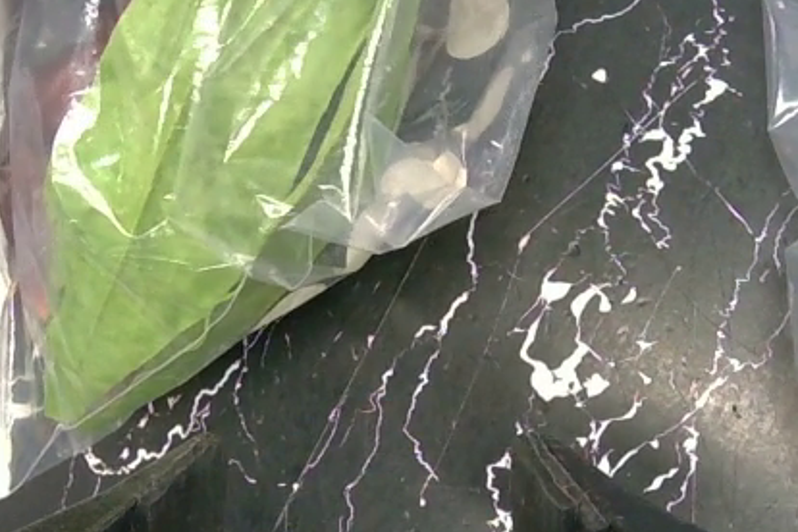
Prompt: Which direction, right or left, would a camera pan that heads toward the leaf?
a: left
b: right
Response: a

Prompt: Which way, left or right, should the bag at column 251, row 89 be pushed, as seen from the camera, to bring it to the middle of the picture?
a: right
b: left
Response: a

